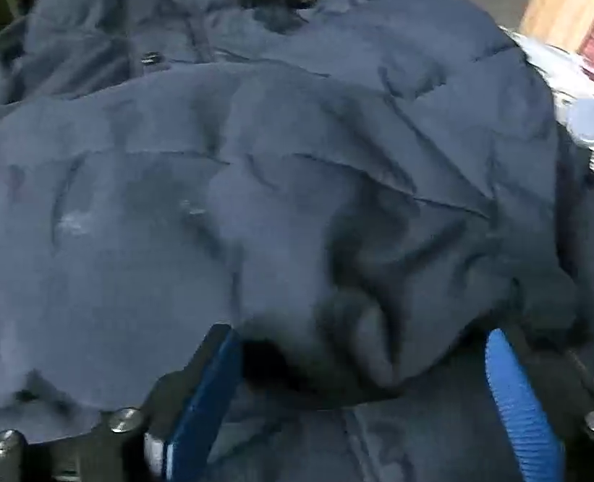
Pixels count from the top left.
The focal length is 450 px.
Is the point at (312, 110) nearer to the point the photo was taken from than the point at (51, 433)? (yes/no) No
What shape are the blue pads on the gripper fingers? Long and narrow
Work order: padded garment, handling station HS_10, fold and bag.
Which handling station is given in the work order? HS_10
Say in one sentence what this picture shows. A dark, quilted, padded garment that looks like a jacket fills most of the view, with two blue-padded gripper fingers reaching in from the bottom.
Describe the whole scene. A dark bluish-grey padded garment with stitched seams lies rumpled across most of the view, with a few pale marks on its left side. Two black gripper fingers with blue pads come in at the bottom left and bottom right. A few partly visible objects, including something light brown and something white, sit at the top right corner.
